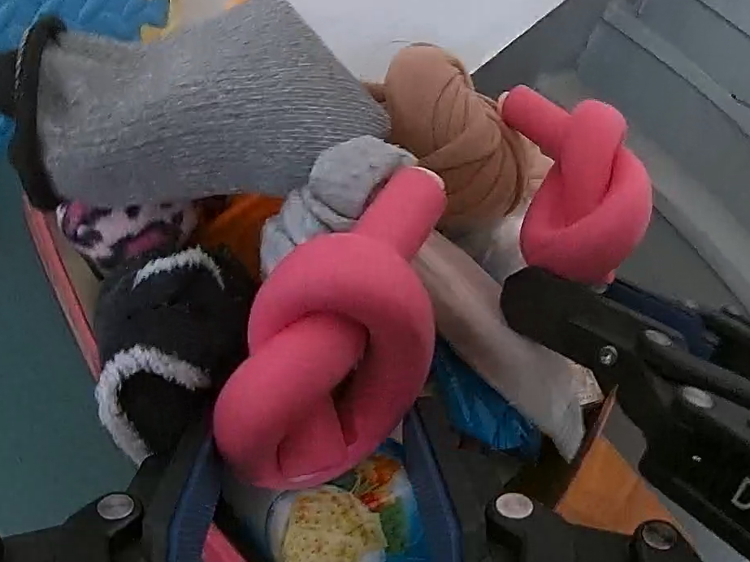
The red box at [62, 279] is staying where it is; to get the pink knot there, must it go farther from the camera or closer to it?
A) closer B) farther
B) farther

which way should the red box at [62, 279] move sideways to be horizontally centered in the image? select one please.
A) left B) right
B) right

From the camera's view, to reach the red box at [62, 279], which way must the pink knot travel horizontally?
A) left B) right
A) left

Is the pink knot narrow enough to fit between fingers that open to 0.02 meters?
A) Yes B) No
B) No

